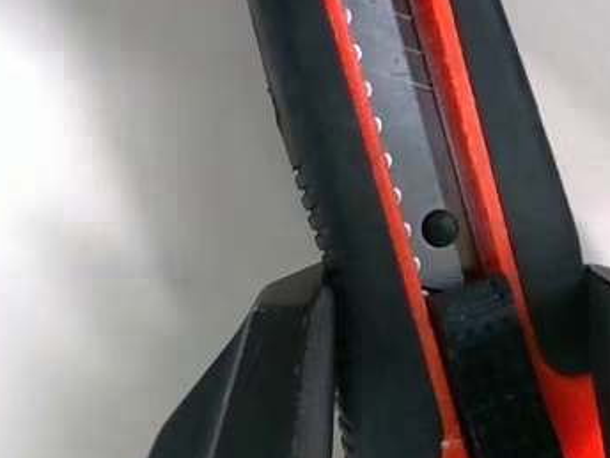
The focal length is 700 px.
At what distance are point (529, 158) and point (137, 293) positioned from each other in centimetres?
6.1

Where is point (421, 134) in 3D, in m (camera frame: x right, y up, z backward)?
(0.016, 0.013, -0.093)

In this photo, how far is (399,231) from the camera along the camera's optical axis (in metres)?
0.091

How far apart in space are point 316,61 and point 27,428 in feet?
0.225

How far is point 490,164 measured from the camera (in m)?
0.091

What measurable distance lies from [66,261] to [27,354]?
0.015 m

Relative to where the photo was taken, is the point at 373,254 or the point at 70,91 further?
the point at 70,91

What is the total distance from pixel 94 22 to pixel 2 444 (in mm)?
64

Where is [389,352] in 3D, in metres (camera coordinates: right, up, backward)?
(0.011, -0.016, -0.088)

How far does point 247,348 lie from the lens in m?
0.075

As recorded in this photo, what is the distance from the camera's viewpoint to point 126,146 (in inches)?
4.34

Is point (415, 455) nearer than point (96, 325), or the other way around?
point (415, 455)

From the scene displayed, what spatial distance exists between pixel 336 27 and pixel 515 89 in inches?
1.00

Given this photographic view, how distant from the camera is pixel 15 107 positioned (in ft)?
0.369

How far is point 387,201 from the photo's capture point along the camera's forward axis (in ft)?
0.296

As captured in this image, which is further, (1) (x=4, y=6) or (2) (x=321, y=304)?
(1) (x=4, y=6)

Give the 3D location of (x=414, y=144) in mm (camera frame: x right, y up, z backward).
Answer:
(15, 11, -93)

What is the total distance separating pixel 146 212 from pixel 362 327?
40 mm

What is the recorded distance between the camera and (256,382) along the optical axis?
71mm

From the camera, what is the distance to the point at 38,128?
0.112 m

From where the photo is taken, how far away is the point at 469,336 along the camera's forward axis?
0.088 meters
